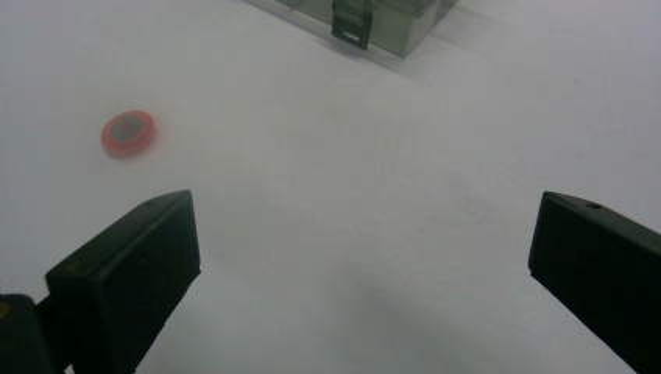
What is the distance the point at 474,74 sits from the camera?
216 millimetres

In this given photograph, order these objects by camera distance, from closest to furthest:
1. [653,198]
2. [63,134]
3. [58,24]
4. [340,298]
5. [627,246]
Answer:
1. [627,246]
2. [340,298]
3. [653,198]
4. [63,134]
5. [58,24]

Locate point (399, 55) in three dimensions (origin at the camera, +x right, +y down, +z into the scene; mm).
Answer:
(45, -85, 218)

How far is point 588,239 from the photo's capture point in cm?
7.5

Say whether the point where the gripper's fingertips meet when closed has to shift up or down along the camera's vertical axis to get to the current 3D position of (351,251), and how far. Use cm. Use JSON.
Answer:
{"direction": "down", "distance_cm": 2.4}

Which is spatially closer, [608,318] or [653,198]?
[608,318]

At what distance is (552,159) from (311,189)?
13.3 centimetres

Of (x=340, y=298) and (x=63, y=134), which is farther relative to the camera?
(x=63, y=134)

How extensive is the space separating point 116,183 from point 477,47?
0.24 m

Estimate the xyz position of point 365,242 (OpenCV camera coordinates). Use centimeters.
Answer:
(1.7, 2.7, 16.3)

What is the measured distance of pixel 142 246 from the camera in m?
0.07

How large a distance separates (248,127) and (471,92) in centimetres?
13.7

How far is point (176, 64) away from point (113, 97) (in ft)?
0.15

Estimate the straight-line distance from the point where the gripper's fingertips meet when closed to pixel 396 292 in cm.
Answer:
6.0

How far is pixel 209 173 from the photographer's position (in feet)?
0.60

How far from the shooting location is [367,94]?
20.9 cm

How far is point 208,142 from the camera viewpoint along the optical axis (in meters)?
0.19

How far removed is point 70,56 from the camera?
23.0 cm

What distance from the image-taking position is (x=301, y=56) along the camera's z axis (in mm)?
226

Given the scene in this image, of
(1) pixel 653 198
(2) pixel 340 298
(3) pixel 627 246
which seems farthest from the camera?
(1) pixel 653 198

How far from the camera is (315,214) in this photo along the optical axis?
6.70 inches

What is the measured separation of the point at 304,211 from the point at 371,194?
36 millimetres

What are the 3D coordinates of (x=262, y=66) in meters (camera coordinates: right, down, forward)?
(-0.044, -0.079, 0.222)

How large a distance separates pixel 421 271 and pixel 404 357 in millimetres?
37

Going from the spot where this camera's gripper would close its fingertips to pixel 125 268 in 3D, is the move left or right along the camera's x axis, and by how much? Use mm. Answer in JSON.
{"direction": "left", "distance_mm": 46}

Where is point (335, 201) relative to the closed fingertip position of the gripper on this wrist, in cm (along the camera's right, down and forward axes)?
(-0.6, 0.1, 6.1)

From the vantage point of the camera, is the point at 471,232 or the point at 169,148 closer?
the point at 471,232
